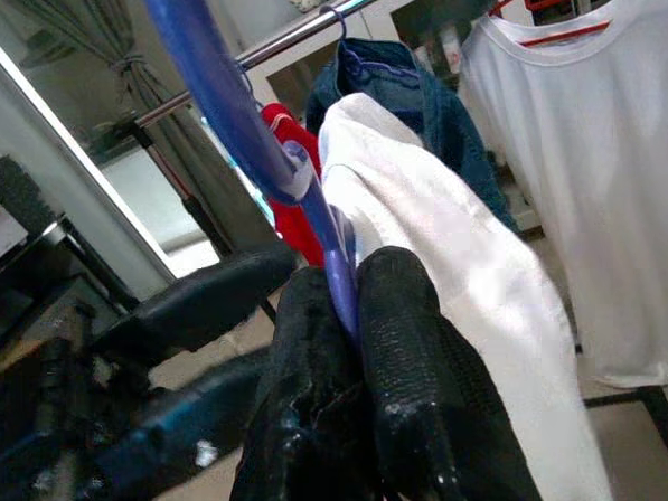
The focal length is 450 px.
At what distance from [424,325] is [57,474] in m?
0.103

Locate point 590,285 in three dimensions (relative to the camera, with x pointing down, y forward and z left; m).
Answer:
(0.054, 0.696, -0.394)

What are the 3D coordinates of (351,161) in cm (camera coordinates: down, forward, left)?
(-3.4, 17.2, -0.7)

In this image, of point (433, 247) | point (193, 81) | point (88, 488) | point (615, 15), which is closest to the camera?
point (193, 81)

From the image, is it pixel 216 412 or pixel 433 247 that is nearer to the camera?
pixel 216 412

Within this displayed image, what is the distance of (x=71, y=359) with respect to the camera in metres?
0.136

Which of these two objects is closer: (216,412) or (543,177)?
(216,412)

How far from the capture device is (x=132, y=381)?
160mm

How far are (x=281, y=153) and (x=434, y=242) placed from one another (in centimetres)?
11.6

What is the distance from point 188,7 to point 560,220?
71.4 centimetres

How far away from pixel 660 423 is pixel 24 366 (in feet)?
3.377

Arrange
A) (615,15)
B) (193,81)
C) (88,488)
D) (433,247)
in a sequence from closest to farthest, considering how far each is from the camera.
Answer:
(193,81)
(88,488)
(433,247)
(615,15)

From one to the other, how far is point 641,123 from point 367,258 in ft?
1.995

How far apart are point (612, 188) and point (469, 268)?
0.550m

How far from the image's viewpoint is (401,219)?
16.5 centimetres

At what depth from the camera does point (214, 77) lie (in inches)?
2.13

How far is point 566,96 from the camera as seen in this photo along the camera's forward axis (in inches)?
23.52

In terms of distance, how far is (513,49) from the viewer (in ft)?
1.959

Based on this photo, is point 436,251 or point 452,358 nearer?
point 452,358

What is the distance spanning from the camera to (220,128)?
5.7 centimetres

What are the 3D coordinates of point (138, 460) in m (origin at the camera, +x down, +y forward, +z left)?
(0.054, 0.116, 0.051)

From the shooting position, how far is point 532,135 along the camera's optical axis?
642 millimetres

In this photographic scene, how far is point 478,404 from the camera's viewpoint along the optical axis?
60mm
